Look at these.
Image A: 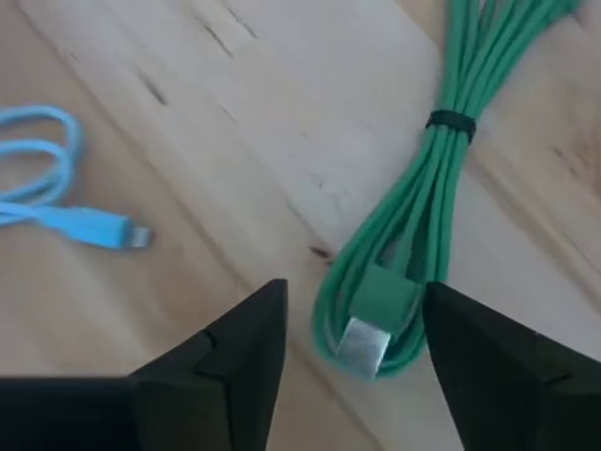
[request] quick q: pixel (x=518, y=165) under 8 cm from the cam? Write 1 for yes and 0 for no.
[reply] 0
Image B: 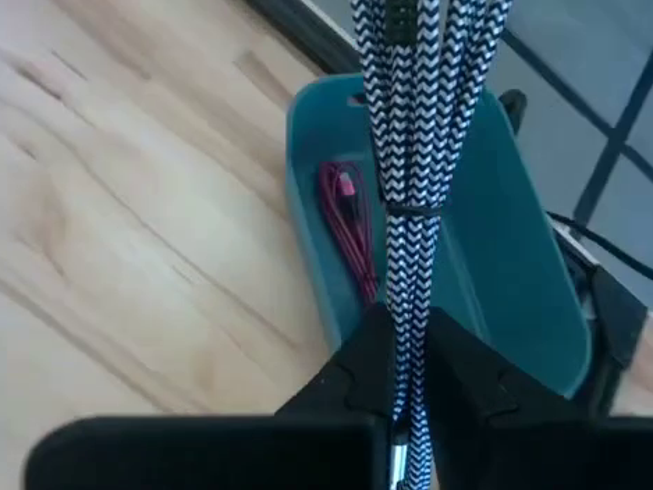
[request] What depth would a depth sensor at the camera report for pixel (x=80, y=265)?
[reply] 26.3 cm
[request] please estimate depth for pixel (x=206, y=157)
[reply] 30.3 cm
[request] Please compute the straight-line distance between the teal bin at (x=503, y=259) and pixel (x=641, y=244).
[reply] 172.8 cm
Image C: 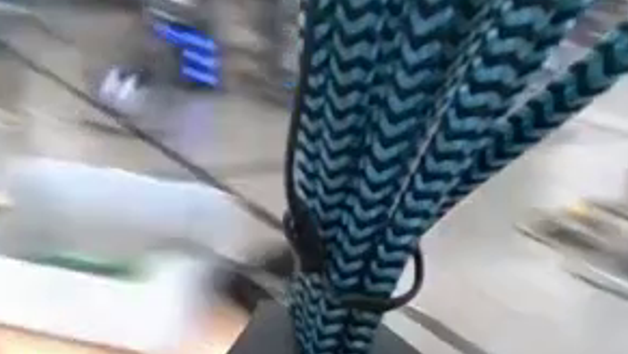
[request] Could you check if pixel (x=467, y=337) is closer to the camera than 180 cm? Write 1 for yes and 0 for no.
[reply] 0
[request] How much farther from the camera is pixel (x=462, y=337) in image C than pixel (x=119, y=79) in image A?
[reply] 227.7 cm
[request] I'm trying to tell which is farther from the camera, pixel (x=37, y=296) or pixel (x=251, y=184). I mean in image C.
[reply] pixel (x=251, y=184)
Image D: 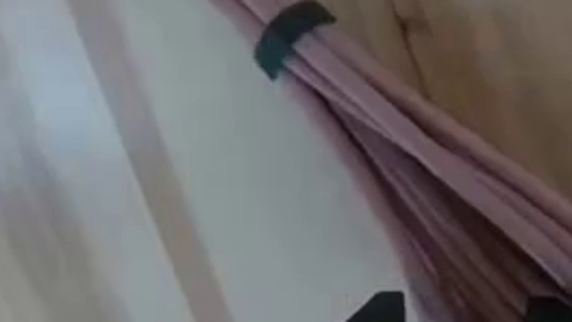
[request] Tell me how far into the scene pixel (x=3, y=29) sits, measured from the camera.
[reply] 13.8 cm
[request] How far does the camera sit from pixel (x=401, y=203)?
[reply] 10.6 cm
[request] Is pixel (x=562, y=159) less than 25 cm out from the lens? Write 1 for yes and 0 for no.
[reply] 1
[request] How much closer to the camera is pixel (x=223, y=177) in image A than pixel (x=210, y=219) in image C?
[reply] 44.3 cm
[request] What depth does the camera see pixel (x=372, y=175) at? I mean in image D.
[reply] 10.6 cm
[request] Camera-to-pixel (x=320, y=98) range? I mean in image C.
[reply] 7.4 cm
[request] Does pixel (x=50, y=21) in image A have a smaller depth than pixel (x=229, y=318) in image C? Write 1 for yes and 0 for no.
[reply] 1
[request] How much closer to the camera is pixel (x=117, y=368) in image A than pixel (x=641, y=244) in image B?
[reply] 152.1 cm
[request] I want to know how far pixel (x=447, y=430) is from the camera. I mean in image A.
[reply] 11.9 cm
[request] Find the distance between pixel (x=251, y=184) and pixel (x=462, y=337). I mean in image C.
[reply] 154.9 cm
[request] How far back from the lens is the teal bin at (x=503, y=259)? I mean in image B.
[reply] 30.1 cm
